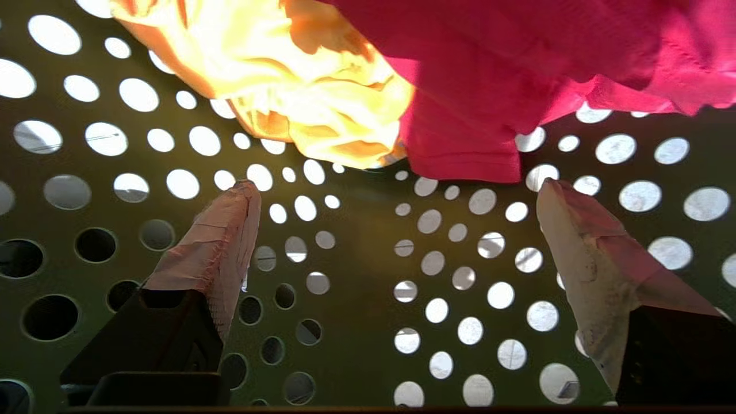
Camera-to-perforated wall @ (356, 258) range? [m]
About 0.238 m
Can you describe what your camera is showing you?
Two gripper fingers wrapped in wrinkled, pinkish tape reach into what looks like a container with walls full of holes, with yellow-orange and pinkish-red fabric at the top of the view.
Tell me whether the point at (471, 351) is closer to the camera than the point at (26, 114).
No
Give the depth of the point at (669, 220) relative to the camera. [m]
About 0.154 m
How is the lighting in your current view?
It is uneven, with bright light coming through many of the holes and the yellow fabric while the surface around the holes stays dark.
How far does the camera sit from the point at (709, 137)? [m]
About 0.154 m
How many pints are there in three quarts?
There are six pints in three quarts.
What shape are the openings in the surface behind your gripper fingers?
They are round, with some looking oval because of the viewing angle.
